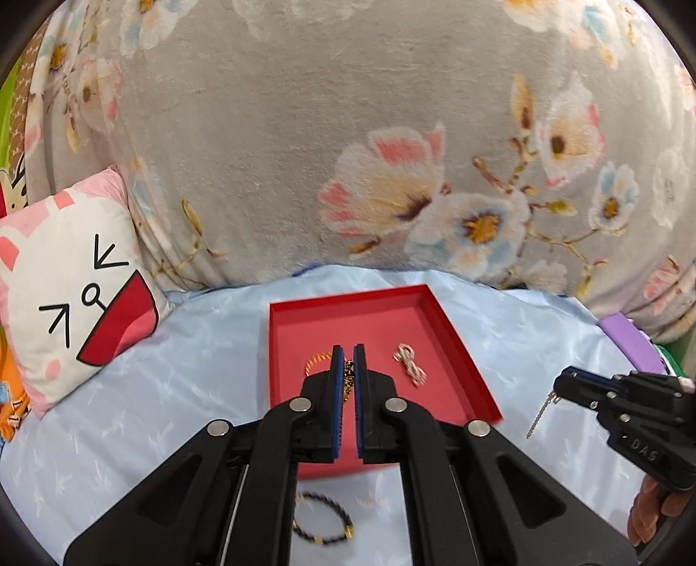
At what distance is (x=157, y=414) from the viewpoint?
25.8 centimetres

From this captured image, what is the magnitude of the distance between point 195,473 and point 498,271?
0.538 metres

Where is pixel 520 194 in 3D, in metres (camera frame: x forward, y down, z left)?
(0.342, -0.139, -0.273)

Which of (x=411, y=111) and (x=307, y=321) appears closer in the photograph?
(x=411, y=111)

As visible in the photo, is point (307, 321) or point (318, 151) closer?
point (318, 151)

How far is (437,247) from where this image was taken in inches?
16.98

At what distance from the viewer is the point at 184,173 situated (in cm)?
33.1

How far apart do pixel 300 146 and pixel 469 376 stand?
37.1cm

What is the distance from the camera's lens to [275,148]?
0.318 m

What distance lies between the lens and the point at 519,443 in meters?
0.245

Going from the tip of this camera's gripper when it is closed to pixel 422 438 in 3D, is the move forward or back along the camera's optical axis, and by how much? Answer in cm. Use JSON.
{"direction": "back", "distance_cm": 7.3}

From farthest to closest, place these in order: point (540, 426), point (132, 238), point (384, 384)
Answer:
point (132, 238), point (540, 426), point (384, 384)

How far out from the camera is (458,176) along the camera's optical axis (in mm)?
338

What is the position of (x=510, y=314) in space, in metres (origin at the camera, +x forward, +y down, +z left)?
(0.407, 0.056, -0.285)

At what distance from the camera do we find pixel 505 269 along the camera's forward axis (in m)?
0.459

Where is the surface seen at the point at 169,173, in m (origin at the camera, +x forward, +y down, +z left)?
(0.329, -0.174, 0.284)

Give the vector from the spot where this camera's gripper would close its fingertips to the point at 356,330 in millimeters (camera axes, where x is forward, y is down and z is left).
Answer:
(265, 37, -12)

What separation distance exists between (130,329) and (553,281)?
32.37 inches

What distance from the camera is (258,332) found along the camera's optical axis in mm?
394

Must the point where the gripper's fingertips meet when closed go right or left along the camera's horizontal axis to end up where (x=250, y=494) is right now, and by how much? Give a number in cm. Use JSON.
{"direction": "left", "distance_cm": 1.9}

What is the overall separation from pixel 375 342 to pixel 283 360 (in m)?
0.133

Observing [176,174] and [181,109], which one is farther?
[176,174]

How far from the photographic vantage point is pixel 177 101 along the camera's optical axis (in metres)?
0.256

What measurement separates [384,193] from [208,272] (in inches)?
13.78

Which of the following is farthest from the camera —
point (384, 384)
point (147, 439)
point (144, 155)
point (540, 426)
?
point (144, 155)

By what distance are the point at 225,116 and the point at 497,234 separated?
0.456 metres

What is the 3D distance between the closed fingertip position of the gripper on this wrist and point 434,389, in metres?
0.245
